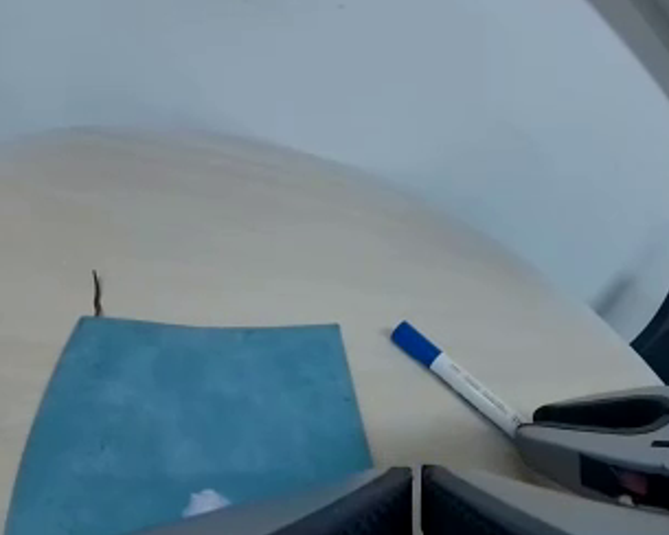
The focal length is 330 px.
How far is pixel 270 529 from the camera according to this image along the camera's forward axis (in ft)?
0.208

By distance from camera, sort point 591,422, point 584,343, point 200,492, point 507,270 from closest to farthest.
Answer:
point 200,492, point 591,422, point 584,343, point 507,270

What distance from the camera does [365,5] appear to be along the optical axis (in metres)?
0.545

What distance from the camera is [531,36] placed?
57.2cm

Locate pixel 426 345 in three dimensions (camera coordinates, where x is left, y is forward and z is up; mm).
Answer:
(-66, 231, -57)

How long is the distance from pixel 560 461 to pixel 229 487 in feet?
0.533

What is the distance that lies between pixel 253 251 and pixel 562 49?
81.1 centimetres

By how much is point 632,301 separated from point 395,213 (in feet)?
4.564

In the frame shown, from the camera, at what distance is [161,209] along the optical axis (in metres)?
0.316

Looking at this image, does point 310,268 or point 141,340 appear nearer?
point 141,340

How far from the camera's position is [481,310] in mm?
333

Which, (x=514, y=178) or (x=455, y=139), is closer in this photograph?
(x=455, y=139)

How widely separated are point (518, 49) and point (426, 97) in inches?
9.47

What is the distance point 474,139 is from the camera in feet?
2.288

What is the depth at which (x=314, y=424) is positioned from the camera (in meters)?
0.151

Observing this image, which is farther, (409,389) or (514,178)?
(514,178)

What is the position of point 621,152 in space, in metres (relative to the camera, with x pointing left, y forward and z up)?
(-0.816, 0.727, 0.374)

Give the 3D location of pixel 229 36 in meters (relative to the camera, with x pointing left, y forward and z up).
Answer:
(0.205, 0.556, 0.415)

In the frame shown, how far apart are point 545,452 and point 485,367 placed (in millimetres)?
111

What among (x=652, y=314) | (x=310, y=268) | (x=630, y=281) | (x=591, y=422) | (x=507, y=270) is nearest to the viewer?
(x=591, y=422)

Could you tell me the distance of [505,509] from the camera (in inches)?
2.35

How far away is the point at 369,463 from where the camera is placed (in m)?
0.138

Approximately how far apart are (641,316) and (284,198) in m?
1.780
